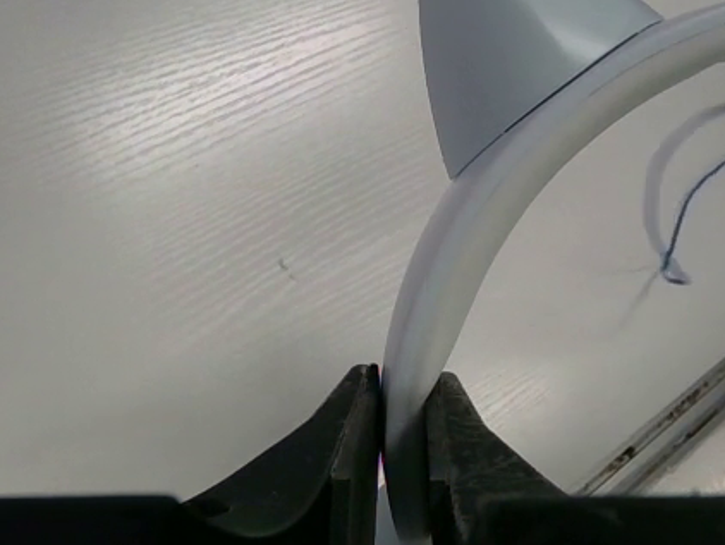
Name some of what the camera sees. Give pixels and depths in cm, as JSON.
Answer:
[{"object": "bench", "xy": [134, 145], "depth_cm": 31.7}]

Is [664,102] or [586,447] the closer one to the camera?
[586,447]

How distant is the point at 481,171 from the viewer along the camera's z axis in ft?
0.40

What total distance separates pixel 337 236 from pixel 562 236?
0.14 m

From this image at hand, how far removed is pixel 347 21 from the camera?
358mm

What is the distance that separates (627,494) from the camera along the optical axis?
39.8 cm

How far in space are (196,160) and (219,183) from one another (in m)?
0.01

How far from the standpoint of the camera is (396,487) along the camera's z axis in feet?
0.42

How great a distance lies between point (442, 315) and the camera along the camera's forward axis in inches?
4.84

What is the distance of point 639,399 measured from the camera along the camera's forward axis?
39.5cm

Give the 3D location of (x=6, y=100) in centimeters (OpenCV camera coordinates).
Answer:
(-15.0, -7.2, 30.2)

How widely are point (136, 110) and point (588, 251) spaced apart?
255mm

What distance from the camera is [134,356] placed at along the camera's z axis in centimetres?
30.7

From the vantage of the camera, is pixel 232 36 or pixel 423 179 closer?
pixel 232 36

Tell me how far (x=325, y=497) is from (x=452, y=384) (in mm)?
56

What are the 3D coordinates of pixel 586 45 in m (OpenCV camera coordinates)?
(0.039, -0.039, 0.115)

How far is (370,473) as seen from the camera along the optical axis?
118mm

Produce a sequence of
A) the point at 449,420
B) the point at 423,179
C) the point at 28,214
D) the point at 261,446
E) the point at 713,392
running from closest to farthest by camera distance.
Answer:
1. the point at 449,420
2. the point at 28,214
3. the point at 261,446
4. the point at 423,179
5. the point at 713,392
